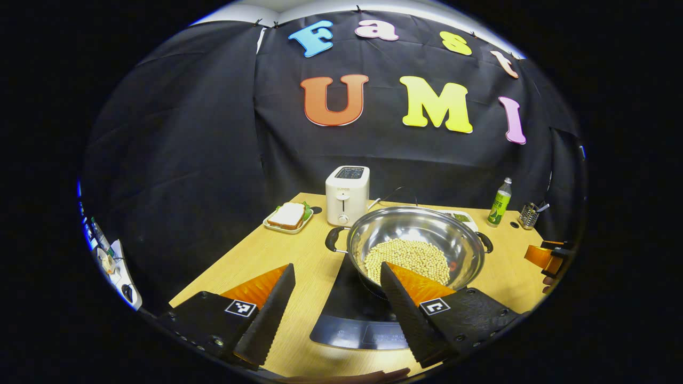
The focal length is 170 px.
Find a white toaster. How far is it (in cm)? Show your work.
Position in the image: (347, 183)
Opposite edges: (326, 195), (369, 196)
Apparent size = √((369 - 326)² + (196 - 195)²) = 43 px
True size ≈ 12.4 cm
Distance = focal length · true size / apparent size = 170 · 12.4 / 43 = 49.0 cm
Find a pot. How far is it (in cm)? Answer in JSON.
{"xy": [408, 223], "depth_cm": 37.8}
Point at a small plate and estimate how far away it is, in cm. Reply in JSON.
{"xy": [271, 227], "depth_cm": 49.8}
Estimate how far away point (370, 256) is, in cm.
32.4
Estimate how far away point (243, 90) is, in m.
0.594
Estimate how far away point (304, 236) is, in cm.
47.8
